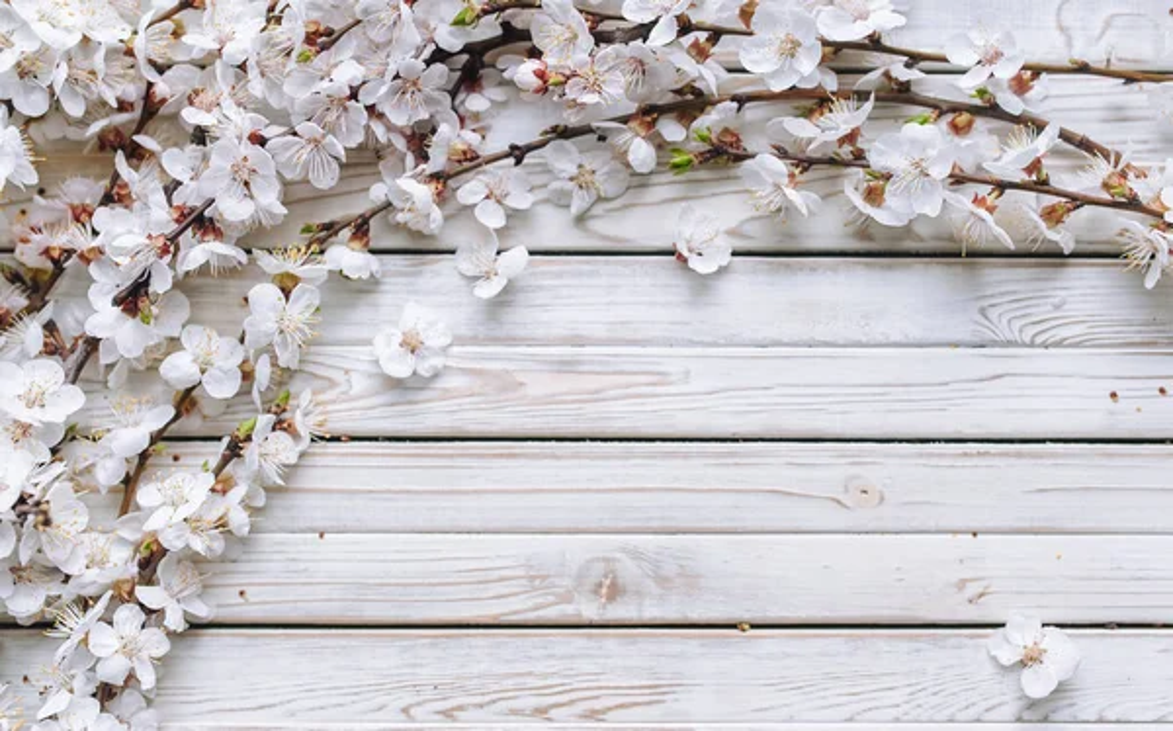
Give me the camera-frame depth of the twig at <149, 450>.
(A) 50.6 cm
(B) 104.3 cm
(A)
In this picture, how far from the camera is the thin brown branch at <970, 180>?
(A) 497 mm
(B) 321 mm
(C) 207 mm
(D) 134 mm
(A)
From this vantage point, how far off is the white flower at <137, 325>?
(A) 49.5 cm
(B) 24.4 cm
(A)
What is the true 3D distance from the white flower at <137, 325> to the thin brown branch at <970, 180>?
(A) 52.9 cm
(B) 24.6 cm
(B)
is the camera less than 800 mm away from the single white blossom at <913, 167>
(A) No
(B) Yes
(B)
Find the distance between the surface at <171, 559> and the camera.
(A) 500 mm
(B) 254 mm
(A)
